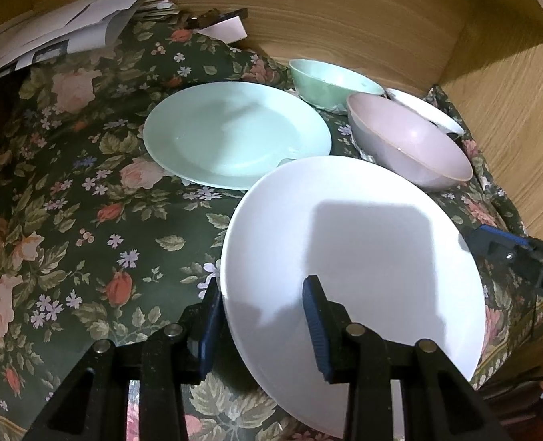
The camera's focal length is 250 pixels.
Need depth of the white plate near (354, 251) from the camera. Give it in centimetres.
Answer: 16.3cm.
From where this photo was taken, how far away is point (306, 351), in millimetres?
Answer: 107mm.
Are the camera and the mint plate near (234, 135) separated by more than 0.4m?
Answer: No.
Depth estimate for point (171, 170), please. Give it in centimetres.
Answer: 17.3cm.
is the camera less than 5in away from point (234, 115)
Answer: No.
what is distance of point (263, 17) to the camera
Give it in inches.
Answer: 11.0in.
